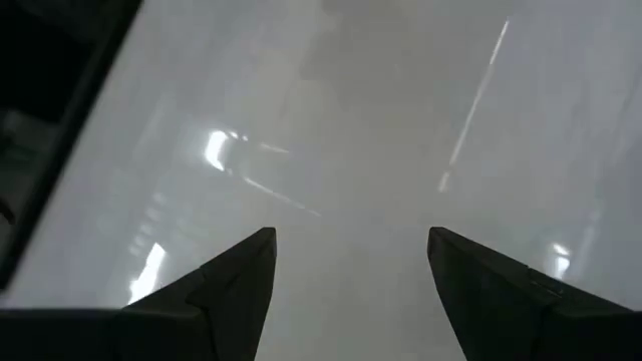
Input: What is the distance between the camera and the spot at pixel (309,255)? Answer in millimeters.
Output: 229 mm
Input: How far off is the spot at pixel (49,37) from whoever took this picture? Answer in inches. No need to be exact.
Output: 74 in
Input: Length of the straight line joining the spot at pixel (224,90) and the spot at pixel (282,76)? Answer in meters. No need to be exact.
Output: 0.07 m
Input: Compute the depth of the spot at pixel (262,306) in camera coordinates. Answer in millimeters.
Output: 91 mm
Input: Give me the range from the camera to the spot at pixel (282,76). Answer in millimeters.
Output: 284 mm
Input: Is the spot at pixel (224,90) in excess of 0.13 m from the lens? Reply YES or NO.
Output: YES
